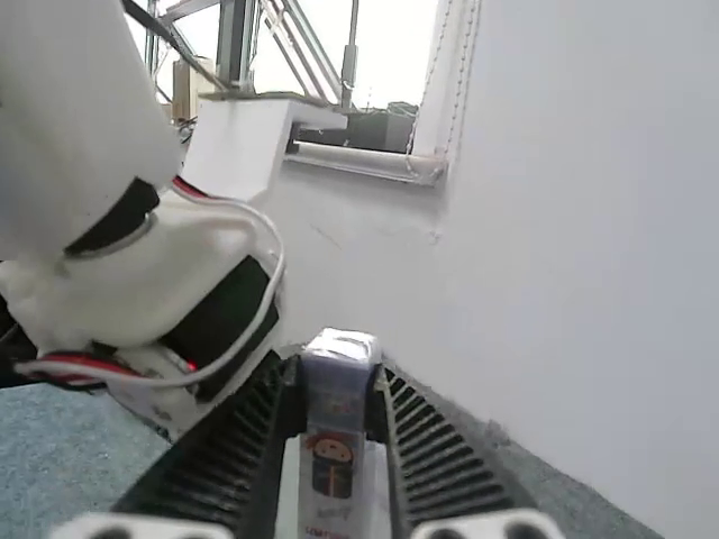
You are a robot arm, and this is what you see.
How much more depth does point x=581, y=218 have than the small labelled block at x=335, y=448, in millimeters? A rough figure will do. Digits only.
348

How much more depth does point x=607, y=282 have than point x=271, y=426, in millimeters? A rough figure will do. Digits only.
358

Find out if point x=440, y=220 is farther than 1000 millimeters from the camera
no

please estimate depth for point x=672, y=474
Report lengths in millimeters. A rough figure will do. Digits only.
415

